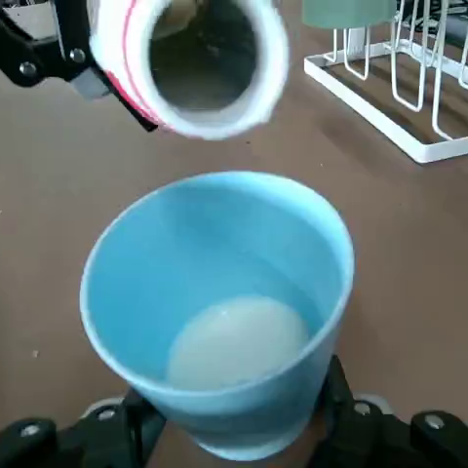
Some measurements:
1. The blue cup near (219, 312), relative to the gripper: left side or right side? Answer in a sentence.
The lateral correction needed for the blue cup near (219, 312) is to the left.
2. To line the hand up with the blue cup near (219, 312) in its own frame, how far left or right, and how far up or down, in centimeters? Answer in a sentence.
The alignment correction needed for the blue cup near (219, 312) in the gripper's own frame is 1.2 cm to the left and 2.2 cm up.
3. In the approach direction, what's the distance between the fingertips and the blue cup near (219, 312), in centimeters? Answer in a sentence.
Measured along the approach axis, the fingertips are short of the blue cup near (219, 312) by 0.6 cm.
